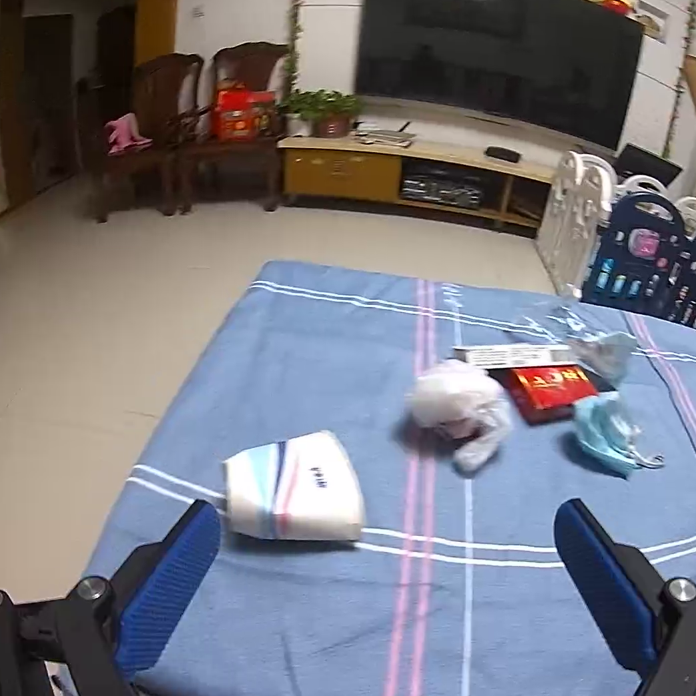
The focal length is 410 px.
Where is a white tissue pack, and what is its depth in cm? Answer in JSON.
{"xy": [294, 490], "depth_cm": 25.0}
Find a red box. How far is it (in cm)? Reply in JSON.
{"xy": [548, 390], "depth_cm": 37.7}
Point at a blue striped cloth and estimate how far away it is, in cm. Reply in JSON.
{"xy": [334, 614], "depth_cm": 22.5}
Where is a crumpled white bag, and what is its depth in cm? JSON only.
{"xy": [455, 404], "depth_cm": 31.0}
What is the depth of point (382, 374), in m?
0.400
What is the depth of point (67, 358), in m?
1.053
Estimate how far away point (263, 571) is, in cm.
23.9
